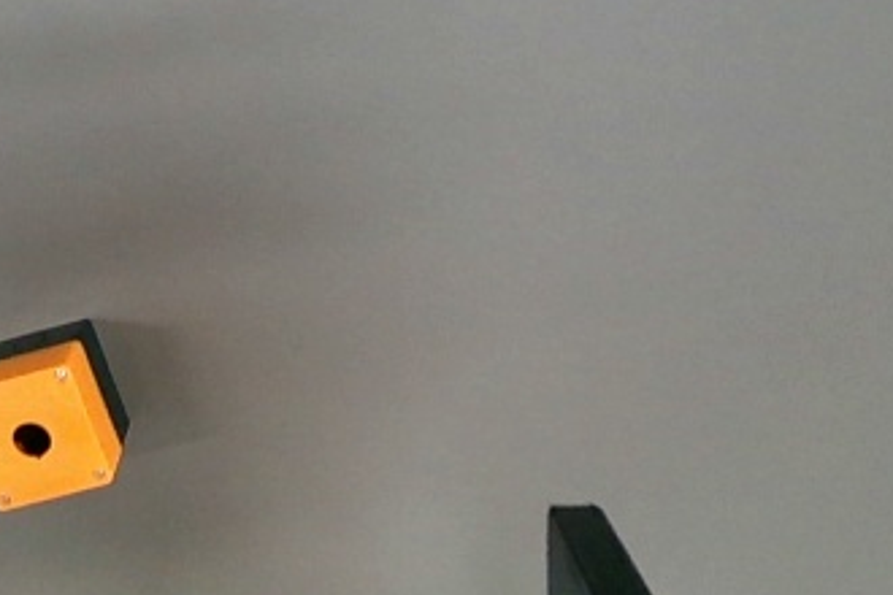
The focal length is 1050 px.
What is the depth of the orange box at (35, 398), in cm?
62.1
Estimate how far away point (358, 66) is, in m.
0.595
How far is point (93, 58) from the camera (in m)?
0.594
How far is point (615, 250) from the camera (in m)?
0.622
